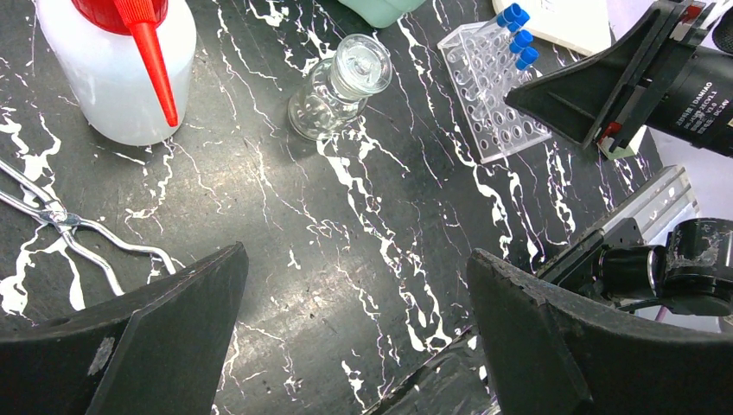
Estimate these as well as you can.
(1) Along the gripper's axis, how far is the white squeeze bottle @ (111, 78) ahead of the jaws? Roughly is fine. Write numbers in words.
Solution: Six centimetres.
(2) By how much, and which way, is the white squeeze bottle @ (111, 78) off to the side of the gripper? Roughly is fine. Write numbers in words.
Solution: Ten centimetres to the left.
